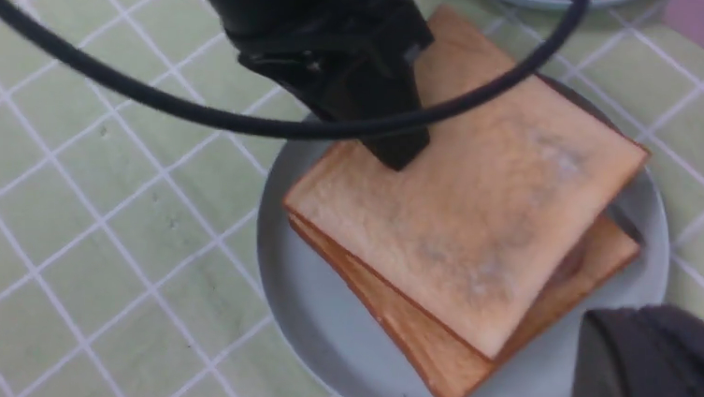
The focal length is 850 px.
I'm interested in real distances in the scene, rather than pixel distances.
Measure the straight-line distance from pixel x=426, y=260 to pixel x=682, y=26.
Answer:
Just about 20.0 cm.
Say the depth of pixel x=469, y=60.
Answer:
The camera is 40.4 cm from pixel x=469, y=60.
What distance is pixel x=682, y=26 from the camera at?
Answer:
Maybe 44.9 cm.
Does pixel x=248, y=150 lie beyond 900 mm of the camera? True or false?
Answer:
False.
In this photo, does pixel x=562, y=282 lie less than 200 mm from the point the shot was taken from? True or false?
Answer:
False.
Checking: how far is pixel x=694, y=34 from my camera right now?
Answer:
Around 44.8 cm.
